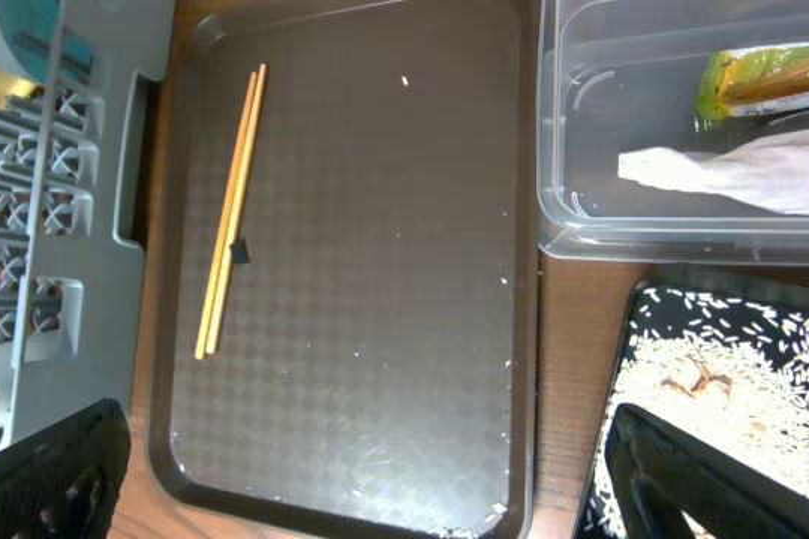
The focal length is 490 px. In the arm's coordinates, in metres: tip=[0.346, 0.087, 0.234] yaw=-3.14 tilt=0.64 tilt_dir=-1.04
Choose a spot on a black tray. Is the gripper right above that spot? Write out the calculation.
Black tray: at (346, 428)
Going straight down, the gripper lands at: (492, 362)
Offset right in the image ≈ -0.102 m
Offset up in the image ≈ -0.051 m
Image right, in the arm's axes = (cos(yaw), sin(yaw)) = (cos(-3.14), sin(-3.14)) = (-1.000, -0.002)
Image up, in the arm's axes = (-sin(yaw), cos(yaw)) = (0.002, -1.000)
Move = offset right * image right + offset up * image up = -0.102 * (-1.000, -0.002) + (-0.051) * (0.002, -1.000) = (0.102, 0.051) m
Target = tip + move = (0.346, 0.087) + (0.102, 0.051) = (0.448, 0.138) m
Length of the move = sqrt(0.102^2 + 0.051^2) = 0.114 m
Lined up (within 0.02 m)? 0.114 >= 0.02, so no
